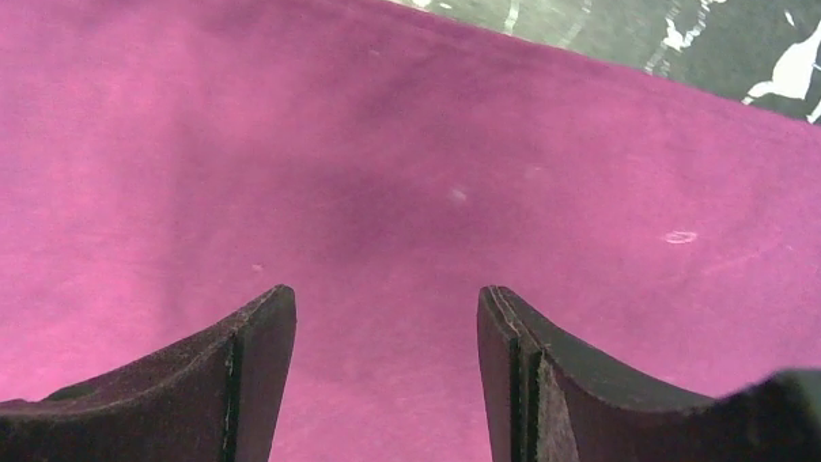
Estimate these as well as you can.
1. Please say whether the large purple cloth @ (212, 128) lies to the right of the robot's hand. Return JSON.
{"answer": false}
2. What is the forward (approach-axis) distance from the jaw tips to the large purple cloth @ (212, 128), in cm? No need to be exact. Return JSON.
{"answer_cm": 7}
